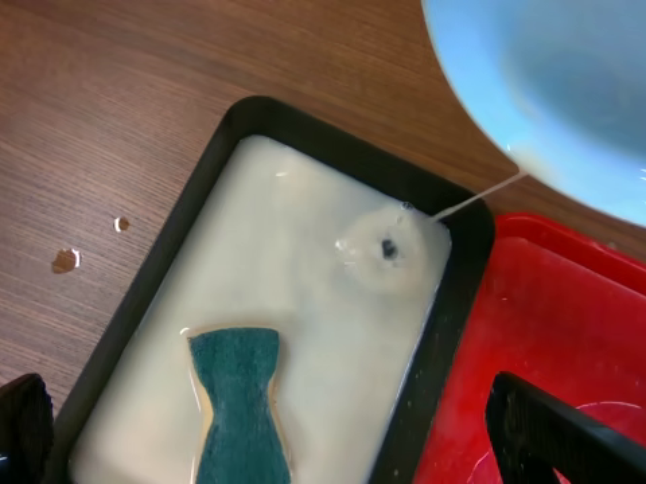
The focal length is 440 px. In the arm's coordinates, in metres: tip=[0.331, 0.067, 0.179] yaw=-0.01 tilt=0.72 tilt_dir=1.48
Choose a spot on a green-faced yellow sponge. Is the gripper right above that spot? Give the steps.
Green-faced yellow sponge: at (234, 351)
Going straight down, the gripper lands at: (245, 374)
Gap right in the image ~ -0.006 m
Gap up in the image ~ 0.013 m
Image right, in the arm's axes = (cos(yaw), sin(yaw)) = (cos(-0.01), sin(-0.01)) = (1.000, -0.010)
Image up, in the arm's axes = (-sin(yaw), cos(yaw)) = (0.010, 1.000)
Move = gap right * image right + gap up * image up = -0.006 * (1.000, -0.010) + 0.013 * (0.010, 1.000) = (-0.006, 0.013) m
New position = tip + move = (0.331, 0.067) + (-0.006, 0.013) = (0.325, 0.080) m
Length of the move = sqrt((-0.006)**2 + 0.013**2) = 0.014 m
Lined up (within 0.02 m)? 0.014 < 0.02, so yes
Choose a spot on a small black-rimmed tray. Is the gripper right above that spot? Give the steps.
Small black-rimmed tray: at (261, 116)
Going straight down, the gripper lands at: (245, 374)
Gap right in the image ~ 0.006 m
Gap up in the image ~ 0.167 m
Image right, in the arm's axes = (cos(yaw), sin(yaw)) = (cos(-0.01), sin(-0.01)) = (1.000, -0.010)
Image up, in the arm's axes = (-sin(yaw), cos(yaw)) = (0.010, 1.000)
Move = gap right * image right + gap up * image up = 0.006 * (1.000, -0.010) + 0.167 * (0.010, 1.000) = (0.008, 0.167) m
New position = tip + move = (0.331, 0.067) + (0.008, 0.167) = (0.339, 0.234) m
Length of the move = sqrt(0.008**2 + 0.167**2) = 0.167 m
Lined up (within 0.02 m)? 0.167 >= 0.02, so no
